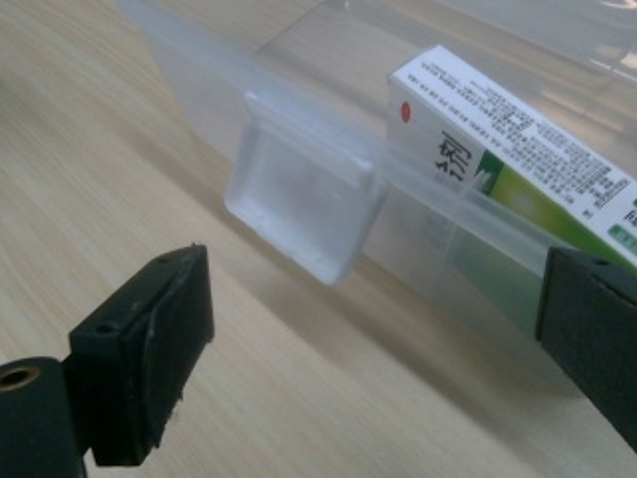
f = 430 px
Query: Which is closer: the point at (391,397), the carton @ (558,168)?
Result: the carton @ (558,168)
